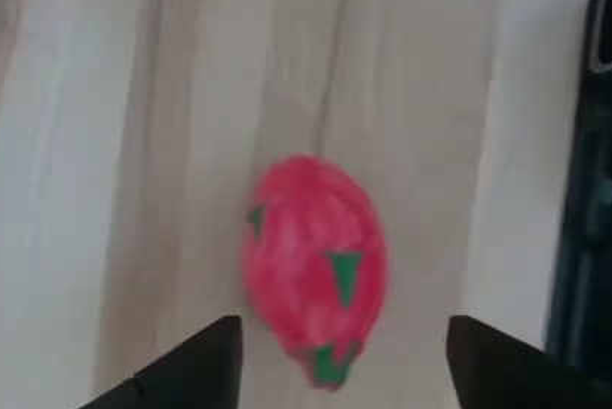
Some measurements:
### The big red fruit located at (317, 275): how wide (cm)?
roughly 4.5cm

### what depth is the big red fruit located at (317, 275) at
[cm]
roughly 14.1cm

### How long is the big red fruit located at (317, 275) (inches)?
roughly 2.5in

